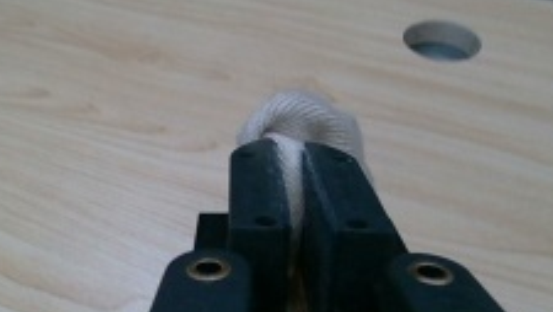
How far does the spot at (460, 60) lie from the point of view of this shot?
I'd say 13.7 inches.
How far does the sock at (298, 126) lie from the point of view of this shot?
I'd say 4.6 inches.
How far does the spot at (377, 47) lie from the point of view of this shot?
I'd say 14.0 inches.
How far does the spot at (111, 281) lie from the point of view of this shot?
I'd say 8.9 inches.
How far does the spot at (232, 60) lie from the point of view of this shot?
I'd say 13.6 inches.
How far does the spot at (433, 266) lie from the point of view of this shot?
I'd say 3.0 inches.
